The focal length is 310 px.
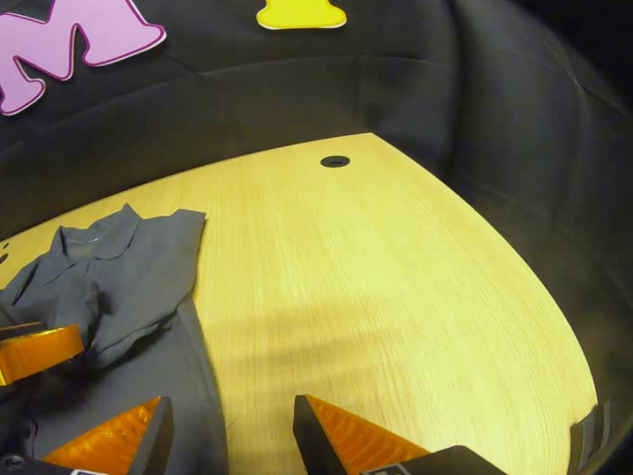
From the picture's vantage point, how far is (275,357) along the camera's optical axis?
23.4cm

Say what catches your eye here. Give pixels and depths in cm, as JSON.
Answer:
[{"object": "table", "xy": [390, 304], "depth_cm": 27.1}]

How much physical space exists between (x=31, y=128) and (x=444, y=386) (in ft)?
2.484

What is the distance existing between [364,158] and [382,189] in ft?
0.411

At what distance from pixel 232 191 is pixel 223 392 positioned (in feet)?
1.242

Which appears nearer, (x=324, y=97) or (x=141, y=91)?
(x=141, y=91)

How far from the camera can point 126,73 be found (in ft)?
1.226

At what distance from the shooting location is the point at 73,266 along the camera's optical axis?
382 mm

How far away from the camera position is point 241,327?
0.860 ft

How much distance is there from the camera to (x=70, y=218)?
1.719 ft

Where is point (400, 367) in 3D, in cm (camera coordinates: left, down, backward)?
(-7.5, 11.3, -21.8)

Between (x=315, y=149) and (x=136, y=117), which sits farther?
(x=315, y=149)

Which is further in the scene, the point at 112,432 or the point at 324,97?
the point at 324,97

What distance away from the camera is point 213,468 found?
144 mm

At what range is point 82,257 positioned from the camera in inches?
15.73

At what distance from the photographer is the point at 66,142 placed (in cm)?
41.6

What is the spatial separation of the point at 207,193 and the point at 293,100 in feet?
0.891

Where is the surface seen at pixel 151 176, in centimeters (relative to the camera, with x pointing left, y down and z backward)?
(34.7, -16.3, -57.2)
